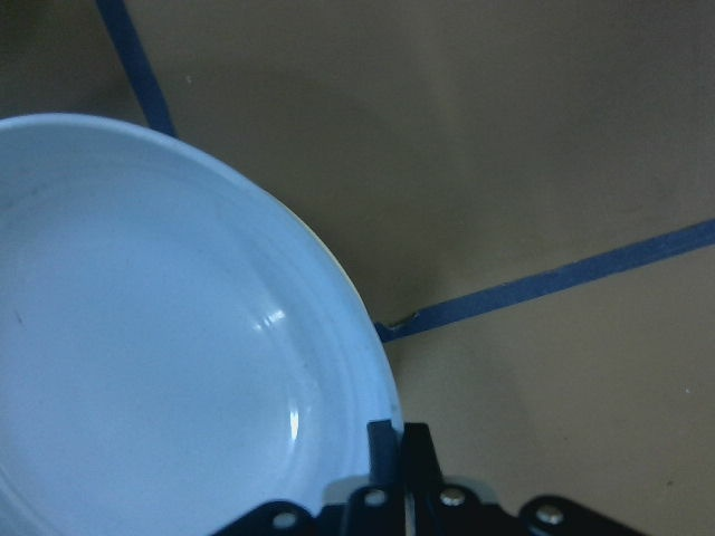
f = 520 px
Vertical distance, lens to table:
20.3cm
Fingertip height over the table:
6.5cm
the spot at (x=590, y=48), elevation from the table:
0.0cm
